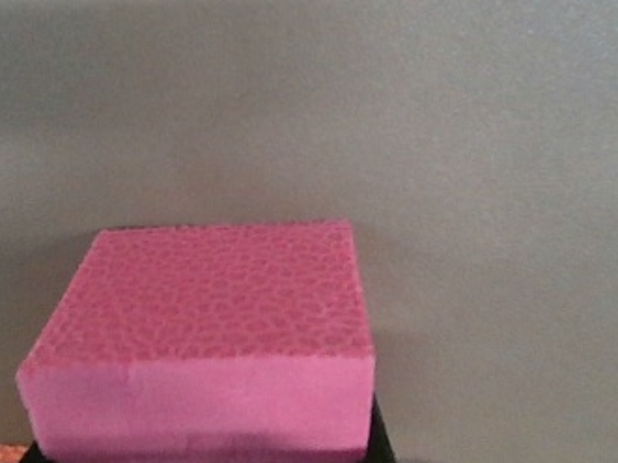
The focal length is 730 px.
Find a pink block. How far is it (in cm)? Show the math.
Pixel: (198, 374)
Edge pixels: (30, 420), (368, 408)
Span in the image = sqrt((368 - 30)^2 + (420 - 408)^2) = 338 px
True span: about 5.6 cm
Depth = focal length * true span / span in the image = 730 * 5.6 / 338 = 12.1 cm
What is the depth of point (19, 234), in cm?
17.8
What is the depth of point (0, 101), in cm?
16.7
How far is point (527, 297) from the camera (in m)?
0.172
